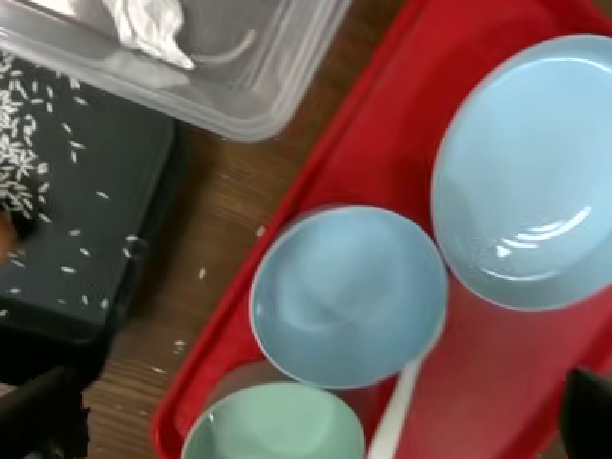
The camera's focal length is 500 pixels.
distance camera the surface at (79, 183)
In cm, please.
29.0cm
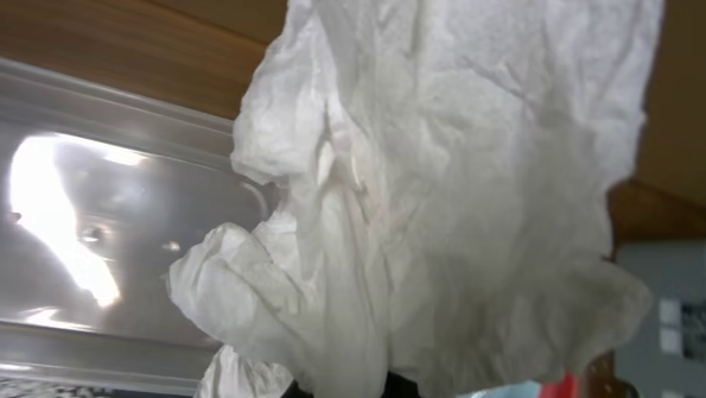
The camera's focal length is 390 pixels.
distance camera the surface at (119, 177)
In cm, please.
34.6cm
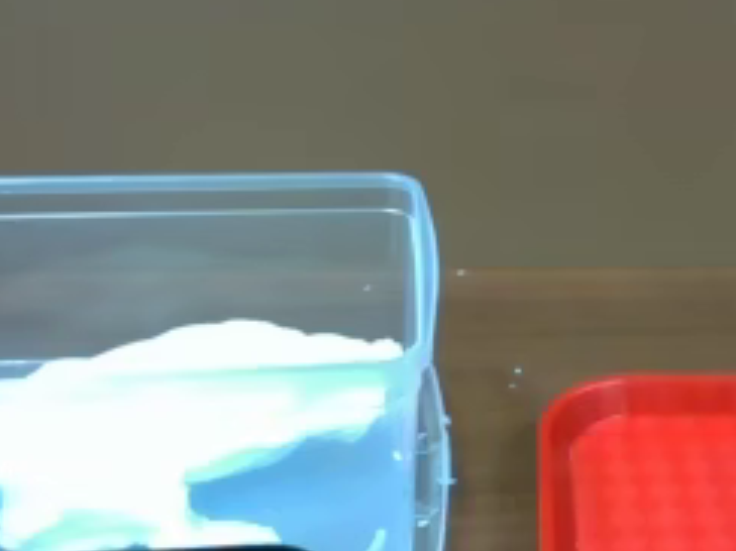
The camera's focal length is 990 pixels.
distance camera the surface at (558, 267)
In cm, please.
61.6cm
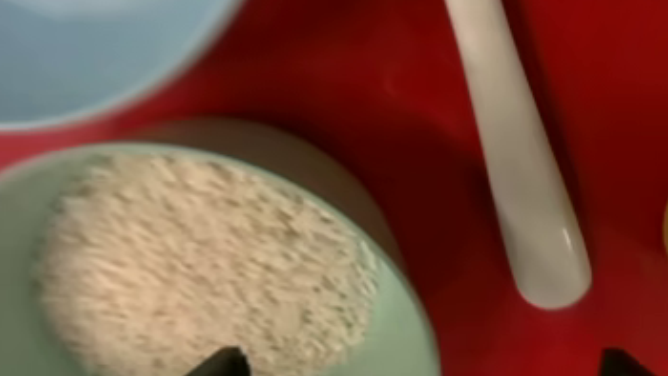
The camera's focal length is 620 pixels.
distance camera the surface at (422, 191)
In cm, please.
17.5cm
